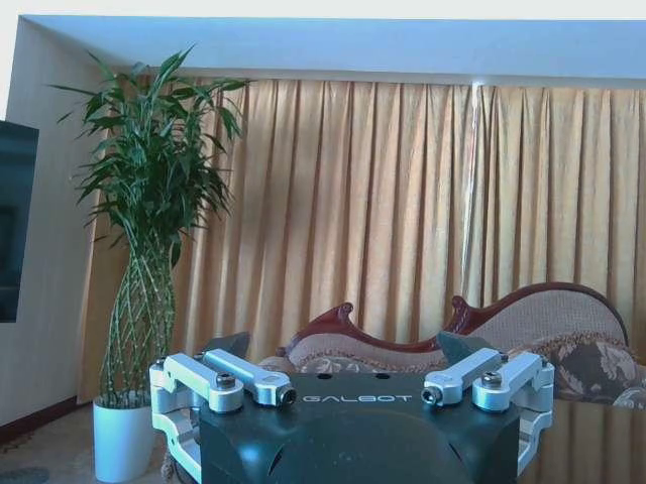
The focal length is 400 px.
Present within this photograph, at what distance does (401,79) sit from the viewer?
261.0 cm

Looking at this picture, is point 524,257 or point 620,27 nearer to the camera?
point 620,27

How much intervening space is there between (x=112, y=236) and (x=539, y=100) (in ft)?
9.882

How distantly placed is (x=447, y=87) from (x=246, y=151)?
1415 mm

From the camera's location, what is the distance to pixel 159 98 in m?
2.095

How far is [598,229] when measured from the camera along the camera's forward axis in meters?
2.489

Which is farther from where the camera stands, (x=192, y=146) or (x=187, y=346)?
(x=187, y=346)

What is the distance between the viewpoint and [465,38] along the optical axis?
1.997m

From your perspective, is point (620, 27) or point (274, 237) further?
point (274, 237)

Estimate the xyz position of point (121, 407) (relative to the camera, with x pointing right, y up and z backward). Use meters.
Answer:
(-0.984, -0.779, -1.910)

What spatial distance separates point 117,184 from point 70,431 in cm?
151.9

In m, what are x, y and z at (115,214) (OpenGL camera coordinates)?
(-1.059, 0.168, -2.001)

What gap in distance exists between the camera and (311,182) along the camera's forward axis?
105.23 inches

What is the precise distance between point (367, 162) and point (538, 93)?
1.219 meters

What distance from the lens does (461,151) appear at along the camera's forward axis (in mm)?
2583

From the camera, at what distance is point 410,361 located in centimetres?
186.6

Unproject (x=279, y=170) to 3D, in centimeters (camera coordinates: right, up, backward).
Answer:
(-30.9, 51.8, -269.6)

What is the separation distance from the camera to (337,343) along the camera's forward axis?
1939 millimetres

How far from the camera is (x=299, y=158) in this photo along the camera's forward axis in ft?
8.827

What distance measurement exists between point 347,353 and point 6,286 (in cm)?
162.8

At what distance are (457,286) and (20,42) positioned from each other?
9.290 feet
